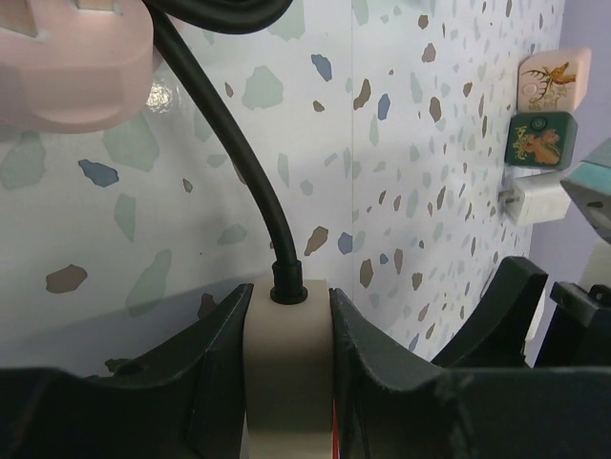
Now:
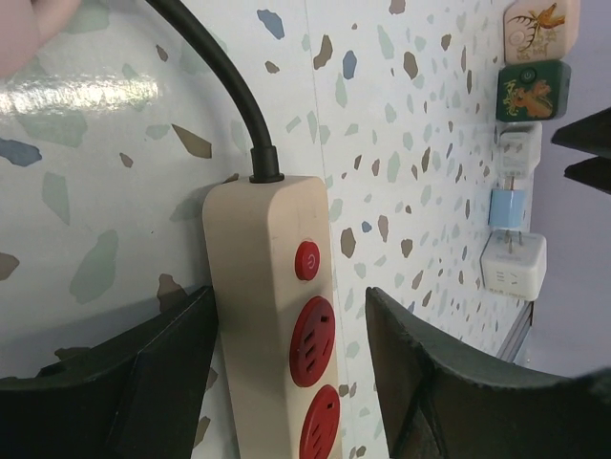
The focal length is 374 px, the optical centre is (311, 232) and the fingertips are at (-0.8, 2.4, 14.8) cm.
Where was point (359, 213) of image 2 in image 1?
[378, 246]
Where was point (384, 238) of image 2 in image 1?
[398, 270]
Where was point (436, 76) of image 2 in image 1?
[456, 121]
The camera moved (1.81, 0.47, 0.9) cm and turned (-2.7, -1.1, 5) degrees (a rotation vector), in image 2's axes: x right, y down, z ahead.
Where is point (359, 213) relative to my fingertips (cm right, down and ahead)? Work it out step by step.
Match in image 1: (378, 246)
Lens distortion: small
Without the rotation = (378, 246) rotated by (2.7, 1.1, -5) degrees = (386, 222)
Disparity in x = 386 - 359 = 27 px
Pixels from centre = 386 - 311 = 75 px
Depth = (focal length × move right - pixels from centre × move ahead) / disparity = (374 × 1.81 - 75 × 0.9) / 27 = (676.94 - 67.5) / 27 = 609.44 / 27 = 22.6 cm
Right of the camera = (x - centre x) × depth / focal length = (359 - 311) × 22.6 / 374 = 2.9 cm
Down from the camera = (y - centre y) × depth / focal length = (213 - 232) × 22.6 / 374 = -1.1 cm
Offset = (right, down, depth) - fingertips = (2.9, -1.1, 22.6) - (-0.8, 2.4, 14.8) = (3.7, -3.5, 7.8) cm
Between the fingers? no
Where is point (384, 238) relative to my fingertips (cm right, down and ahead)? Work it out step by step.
Match in image 1: (398, 270)
Lens distortion: small
Without the rotation = (398, 270) rotated by (2.7, 1.1, -5) degrees = (408, 244)
Disparity in x = 408 - 384 = 24 px
Pixels from centre = 408 - 311 = 97 px
Depth = (focal length × move right - pixels from centre × move ahead) / disparity = (374 × 1.81 - 97 × 0.9) / 24 = (676.94 - 87.3) / 24 = 589.64 / 24 = 24.6 cm
Right of the camera = (x - centre x) × depth / focal length = (384 - 311) × 24.6 / 374 = 4.8 cm
Down from the camera = (y - centre y) × depth / focal length = (238 - 232) × 24.6 / 374 = 0.4 cm
Offset = (right, down, depth) - fingertips = (4.8, 0.4, 24.6) - (-0.8, 2.4, 14.8) = (5.6, -2.0, 9.8) cm
Between the fingers? no
